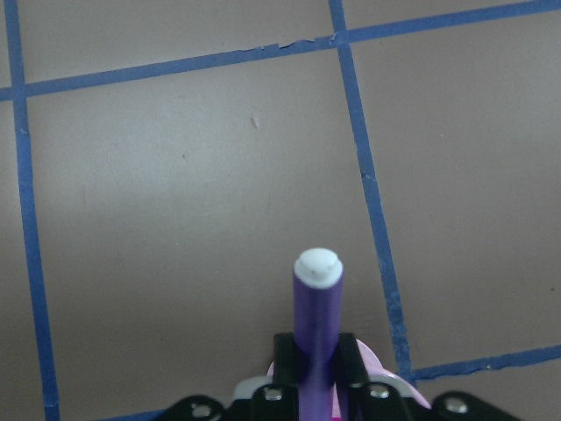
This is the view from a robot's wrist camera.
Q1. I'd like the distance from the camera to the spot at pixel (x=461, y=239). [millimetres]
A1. 281

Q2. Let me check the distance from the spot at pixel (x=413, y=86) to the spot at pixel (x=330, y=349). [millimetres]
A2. 220

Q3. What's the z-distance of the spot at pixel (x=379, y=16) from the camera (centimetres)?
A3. 29.9

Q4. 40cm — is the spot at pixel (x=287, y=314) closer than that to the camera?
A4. yes

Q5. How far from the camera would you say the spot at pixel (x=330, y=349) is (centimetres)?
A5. 13.9

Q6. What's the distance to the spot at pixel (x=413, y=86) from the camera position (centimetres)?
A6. 29.3

